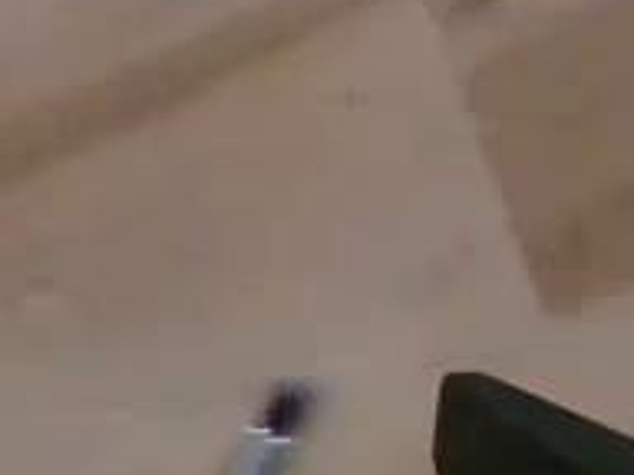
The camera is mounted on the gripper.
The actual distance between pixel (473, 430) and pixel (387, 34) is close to 4 cm.
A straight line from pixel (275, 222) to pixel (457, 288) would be 2 cm long.
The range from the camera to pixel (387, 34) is 11 cm.
